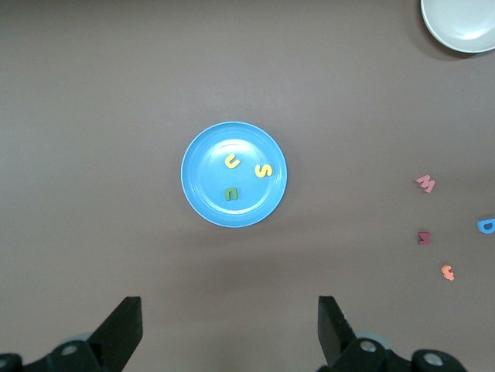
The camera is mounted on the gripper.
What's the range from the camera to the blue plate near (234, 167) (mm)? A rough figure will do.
572
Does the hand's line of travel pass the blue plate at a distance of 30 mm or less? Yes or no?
no
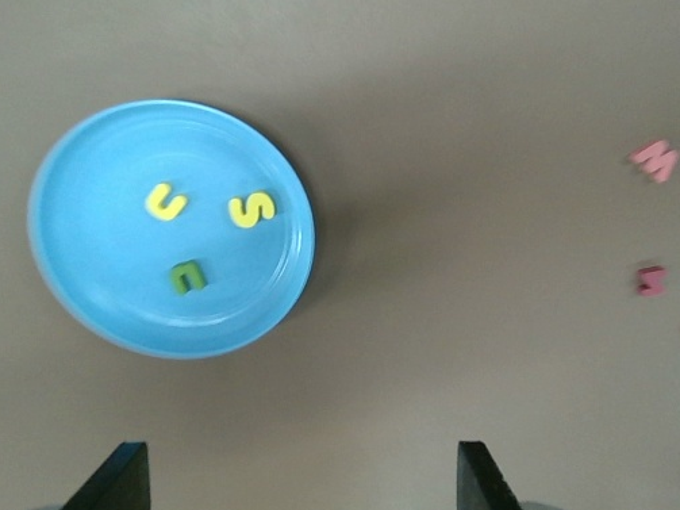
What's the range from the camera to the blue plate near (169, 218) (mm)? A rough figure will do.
382
